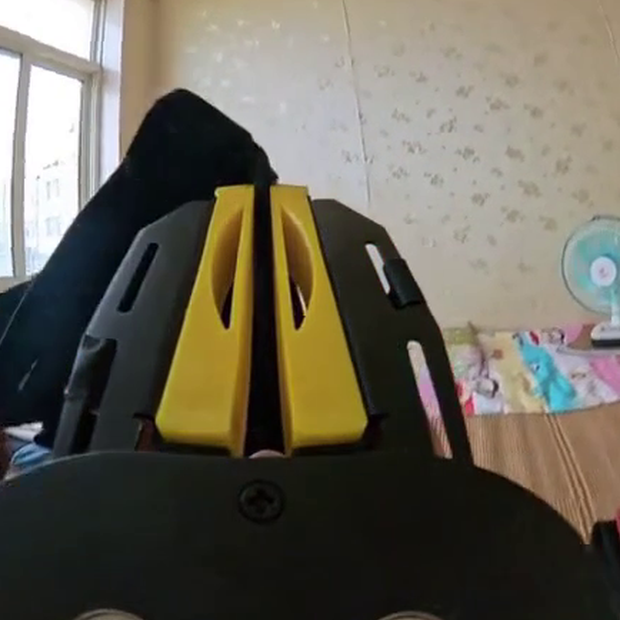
how about pixel 437,280, is it farther than 4 m from the camera
a: Yes
b: No
b
Pixel 153,2: less than 4 m from camera?
a: No
b: Yes
b
depth of pixel 575,412
a: 0.54 m
b: 1.02 m
b
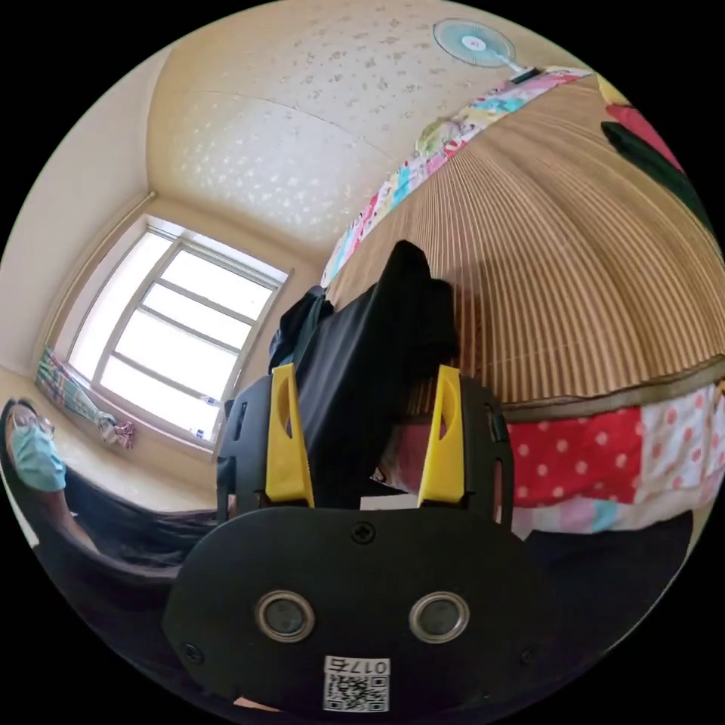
how about pixel 273,263, is it farther than 3 m from the camera
a: No
b: Yes
a
Pixel 209,427: less than 0.8 m from camera?
a: Yes
b: No
b
depth of pixel 370,183
a: 1.17 m
b: 2.54 m
c: 0.54 m
a
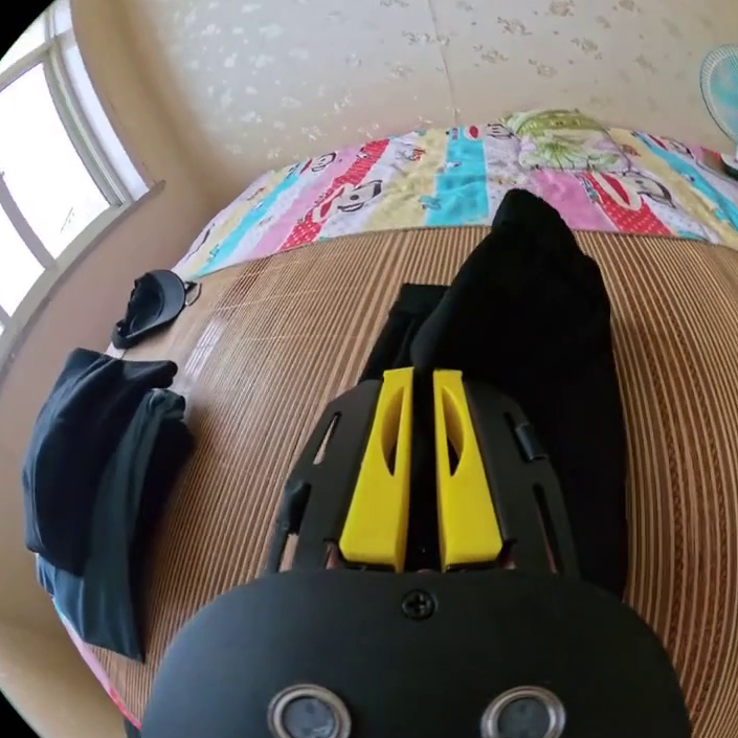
how about pixel 417,151, is it farther than 0.3 m from the camera
a: No
b: Yes
b
Pixel 495,161: less than 1 m from camera?
a: Yes
b: No
a
depth of pixel 451,256
a: 0.37 m
b: 0.72 m
c: 0.09 m
d: 0.19 m
a
